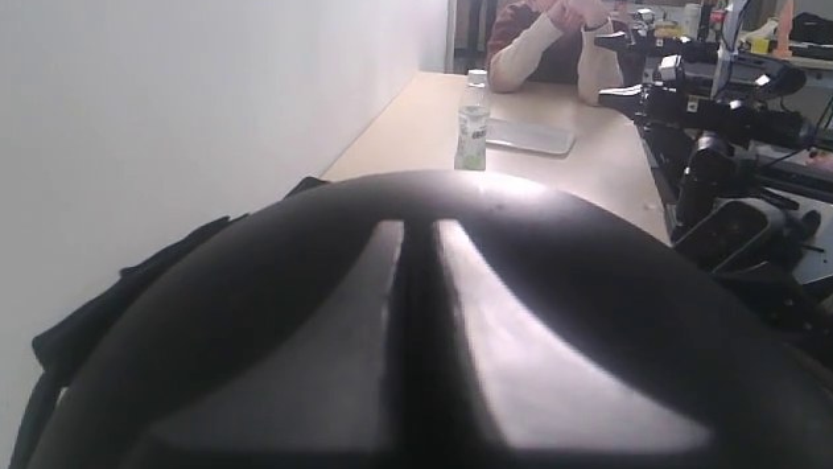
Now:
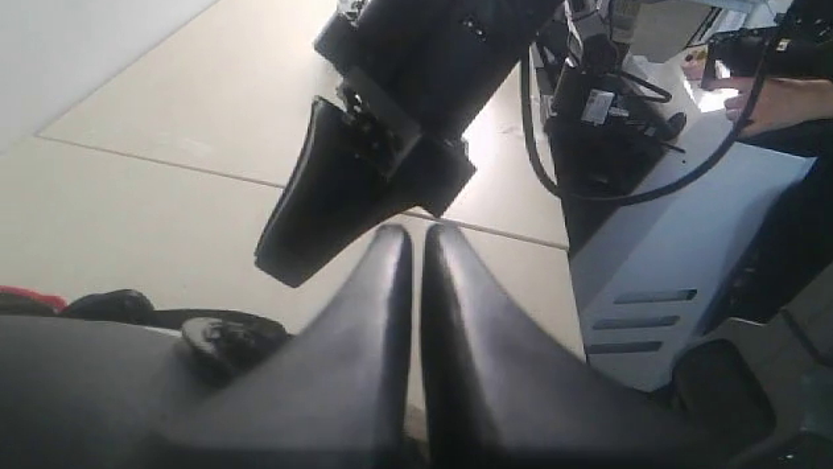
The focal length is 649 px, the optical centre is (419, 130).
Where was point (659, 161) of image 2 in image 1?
[800, 261]
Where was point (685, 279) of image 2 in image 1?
out of view
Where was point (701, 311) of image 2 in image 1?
out of view
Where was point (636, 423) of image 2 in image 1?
on the gripper
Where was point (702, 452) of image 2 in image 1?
on the gripper
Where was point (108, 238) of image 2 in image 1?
hidden
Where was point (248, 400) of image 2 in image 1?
on the gripper
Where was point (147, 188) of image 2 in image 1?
hidden
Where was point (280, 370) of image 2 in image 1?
on the gripper
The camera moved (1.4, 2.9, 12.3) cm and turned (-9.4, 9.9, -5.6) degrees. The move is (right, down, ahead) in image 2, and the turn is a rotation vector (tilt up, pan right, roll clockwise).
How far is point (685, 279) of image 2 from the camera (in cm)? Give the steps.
Same point in image 1: out of view, so can't triangulate
Depth ≈ 133.6 cm
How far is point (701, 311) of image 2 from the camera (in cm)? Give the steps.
Same point in image 1: out of view, so can't triangulate
Depth ≈ 137.6 cm
